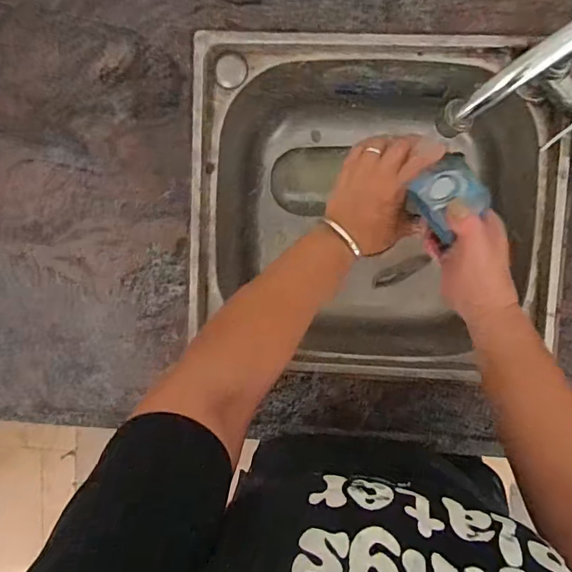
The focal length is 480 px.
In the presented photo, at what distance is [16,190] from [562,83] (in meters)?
0.618

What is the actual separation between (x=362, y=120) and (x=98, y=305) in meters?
0.436

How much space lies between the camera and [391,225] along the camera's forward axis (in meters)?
0.478

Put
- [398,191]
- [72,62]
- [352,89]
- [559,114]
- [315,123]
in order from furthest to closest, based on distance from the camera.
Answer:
[315,123], [352,89], [72,62], [559,114], [398,191]

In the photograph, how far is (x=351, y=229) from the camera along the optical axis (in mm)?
480

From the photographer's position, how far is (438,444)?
548mm

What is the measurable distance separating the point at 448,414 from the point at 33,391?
50.3cm

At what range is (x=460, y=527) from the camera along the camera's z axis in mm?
297

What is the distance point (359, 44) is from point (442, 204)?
253mm

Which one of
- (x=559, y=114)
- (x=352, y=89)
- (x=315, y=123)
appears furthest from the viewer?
(x=315, y=123)

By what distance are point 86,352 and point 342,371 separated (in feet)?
1.025

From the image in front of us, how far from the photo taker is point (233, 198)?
25.30 inches

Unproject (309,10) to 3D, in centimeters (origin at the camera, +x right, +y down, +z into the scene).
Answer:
(2.6, -29.9, 53.0)

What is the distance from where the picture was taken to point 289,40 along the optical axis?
0.539m

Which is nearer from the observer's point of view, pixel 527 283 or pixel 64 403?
pixel 527 283

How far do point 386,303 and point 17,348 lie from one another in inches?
20.57

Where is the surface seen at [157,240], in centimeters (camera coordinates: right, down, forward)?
(-14.9, -5.2, 57.4)

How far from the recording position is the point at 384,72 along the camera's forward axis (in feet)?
1.835

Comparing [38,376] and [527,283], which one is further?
[38,376]

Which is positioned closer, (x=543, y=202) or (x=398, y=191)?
(x=398, y=191)

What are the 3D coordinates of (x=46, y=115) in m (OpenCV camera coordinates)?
(-0.272, -0.194, 0.572)

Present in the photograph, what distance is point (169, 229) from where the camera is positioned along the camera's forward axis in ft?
1.869

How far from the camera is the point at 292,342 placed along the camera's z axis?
0.439m
